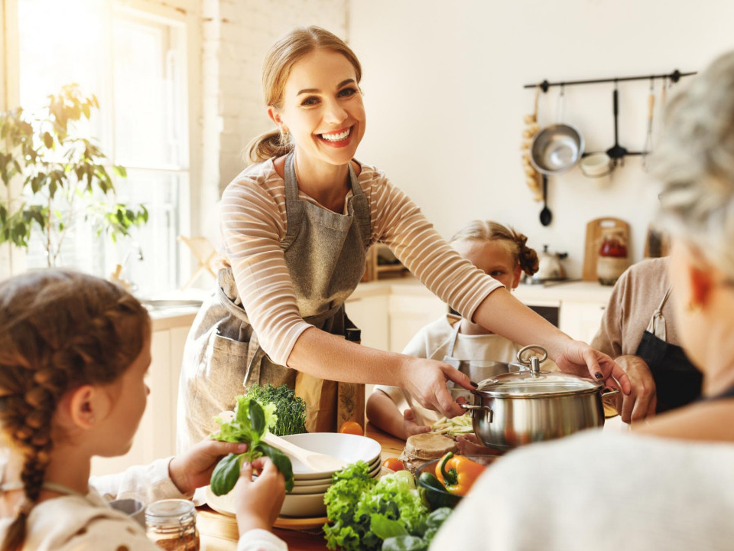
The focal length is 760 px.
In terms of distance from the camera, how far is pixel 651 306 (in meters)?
1.96

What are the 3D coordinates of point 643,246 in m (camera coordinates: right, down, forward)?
(1.52, -0.16, 4.15)

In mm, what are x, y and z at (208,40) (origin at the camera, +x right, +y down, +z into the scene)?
(-831, -1231, 3953)

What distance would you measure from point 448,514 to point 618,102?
366 cm

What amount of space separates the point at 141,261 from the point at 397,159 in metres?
1.85

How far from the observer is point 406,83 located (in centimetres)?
482

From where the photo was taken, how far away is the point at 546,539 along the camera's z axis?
1.70 feet

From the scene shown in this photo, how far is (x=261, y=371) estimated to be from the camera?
1730 millimetres

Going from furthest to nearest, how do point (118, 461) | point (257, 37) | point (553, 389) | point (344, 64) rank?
point (257, 37), point (118, 461), point (344, 64), point (553, 389)

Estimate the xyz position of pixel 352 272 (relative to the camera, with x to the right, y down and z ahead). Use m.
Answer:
(-0.04, -0.01, 1.80)

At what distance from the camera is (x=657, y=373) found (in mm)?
1862

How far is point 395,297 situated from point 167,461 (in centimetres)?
308

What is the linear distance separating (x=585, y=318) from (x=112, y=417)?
309cm

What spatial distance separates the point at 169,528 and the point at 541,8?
13.2 ft

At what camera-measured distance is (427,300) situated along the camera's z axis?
4200 millimetres

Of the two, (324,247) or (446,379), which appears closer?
(446,379)

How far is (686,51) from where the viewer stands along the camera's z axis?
4039 mm

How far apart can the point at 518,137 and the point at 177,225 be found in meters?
2.03

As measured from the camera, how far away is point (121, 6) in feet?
11.7

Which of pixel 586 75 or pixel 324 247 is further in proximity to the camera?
pixel 586 75

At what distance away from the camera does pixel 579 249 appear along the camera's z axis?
14.2 feet

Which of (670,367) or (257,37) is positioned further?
(257,37)

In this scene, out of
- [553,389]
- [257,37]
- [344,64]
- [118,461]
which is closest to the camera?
[553,389]
